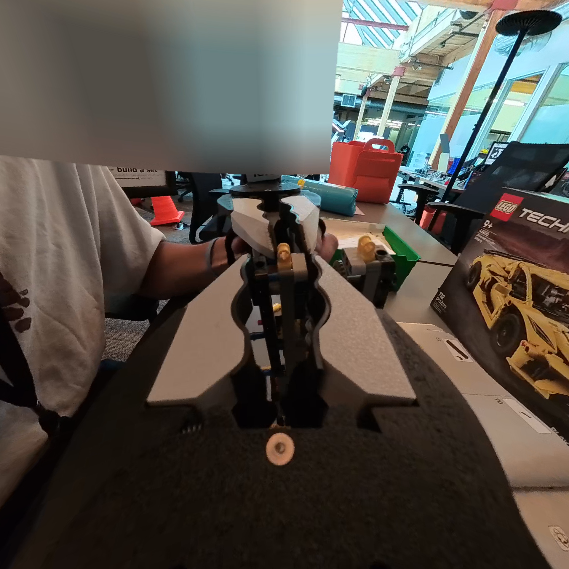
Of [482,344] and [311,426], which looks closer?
[311,426]

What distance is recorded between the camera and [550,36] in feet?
12.885

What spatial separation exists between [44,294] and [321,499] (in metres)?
0.319

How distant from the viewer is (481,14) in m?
3.896

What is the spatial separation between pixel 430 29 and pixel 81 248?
24.147ft

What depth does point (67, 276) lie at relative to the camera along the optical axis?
0.264 m

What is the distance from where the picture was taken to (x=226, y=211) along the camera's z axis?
0.189 metres

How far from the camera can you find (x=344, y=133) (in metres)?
3.491

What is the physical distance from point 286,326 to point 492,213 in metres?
0.496

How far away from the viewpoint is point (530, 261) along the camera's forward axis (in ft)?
1.161

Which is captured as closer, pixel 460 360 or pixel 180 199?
pixel 460 360

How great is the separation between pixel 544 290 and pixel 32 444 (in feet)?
2.036

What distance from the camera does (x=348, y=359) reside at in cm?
7.3

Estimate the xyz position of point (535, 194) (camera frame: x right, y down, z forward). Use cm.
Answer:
(38.5, -13.7, 36.6)

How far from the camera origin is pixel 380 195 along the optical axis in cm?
135.8

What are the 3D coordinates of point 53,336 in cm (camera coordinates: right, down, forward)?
(-24.2, 5.5, 25.0)

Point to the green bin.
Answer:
(400, 249)

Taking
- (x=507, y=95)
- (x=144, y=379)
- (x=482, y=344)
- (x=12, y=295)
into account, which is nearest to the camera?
(x=144, y=379)
